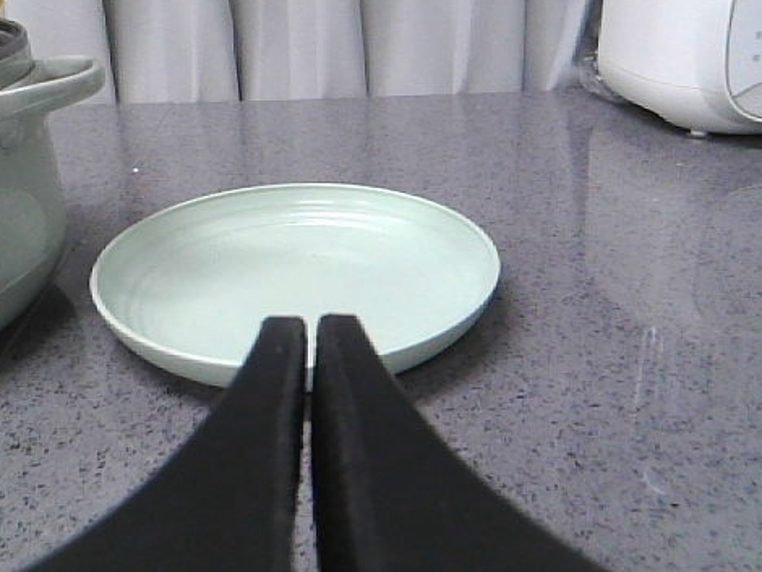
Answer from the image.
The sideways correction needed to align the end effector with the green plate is 0.015m to the left.
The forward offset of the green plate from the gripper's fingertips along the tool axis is 0.295m.
